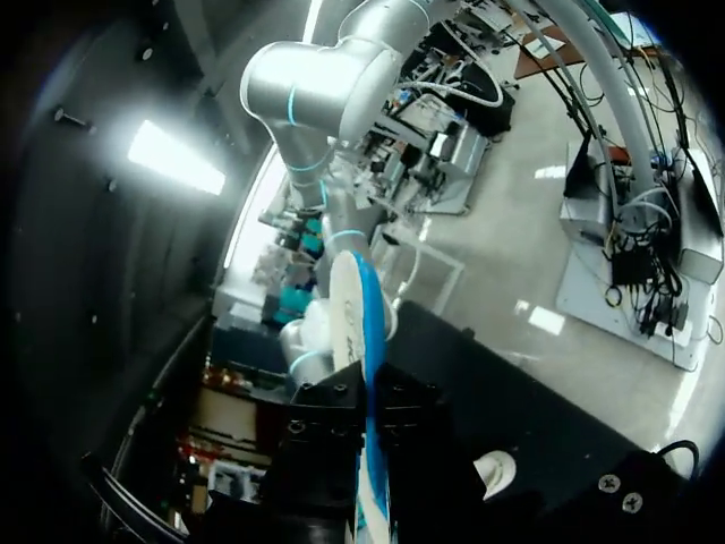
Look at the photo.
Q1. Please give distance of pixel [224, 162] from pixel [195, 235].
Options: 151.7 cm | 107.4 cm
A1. 151.7 cm

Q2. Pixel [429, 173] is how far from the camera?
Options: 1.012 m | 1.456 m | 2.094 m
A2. 2.094 m

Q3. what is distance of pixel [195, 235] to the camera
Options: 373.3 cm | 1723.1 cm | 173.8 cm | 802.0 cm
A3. 373.3 cm

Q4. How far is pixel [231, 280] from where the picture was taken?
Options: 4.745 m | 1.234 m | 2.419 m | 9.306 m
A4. 4.745 m

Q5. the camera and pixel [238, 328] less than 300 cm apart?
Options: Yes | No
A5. Yes

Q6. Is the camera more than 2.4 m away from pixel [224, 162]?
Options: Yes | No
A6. Yes

